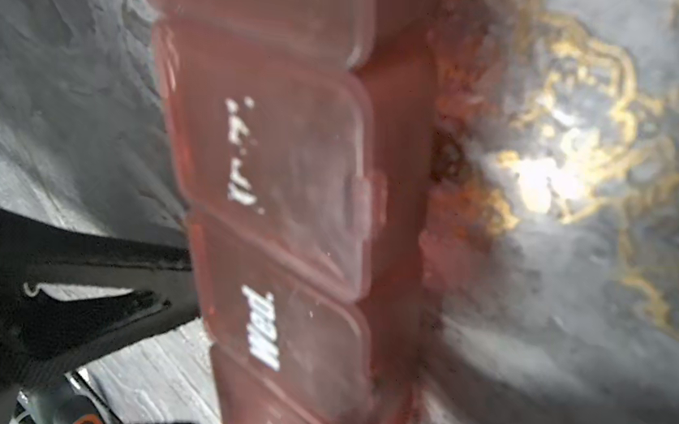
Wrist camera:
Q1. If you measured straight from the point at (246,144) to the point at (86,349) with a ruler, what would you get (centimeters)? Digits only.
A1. 10.9

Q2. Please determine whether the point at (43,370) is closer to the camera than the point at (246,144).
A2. no

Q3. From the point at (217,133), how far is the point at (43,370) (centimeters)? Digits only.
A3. 11.9

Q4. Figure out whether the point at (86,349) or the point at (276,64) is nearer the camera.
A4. point at (276,64)

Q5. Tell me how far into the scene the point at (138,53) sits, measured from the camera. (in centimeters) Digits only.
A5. 12.9

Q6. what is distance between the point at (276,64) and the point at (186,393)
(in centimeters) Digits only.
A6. 16.7

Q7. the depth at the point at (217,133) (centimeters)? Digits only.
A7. 7.6

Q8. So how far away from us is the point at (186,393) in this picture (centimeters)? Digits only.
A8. 20.4

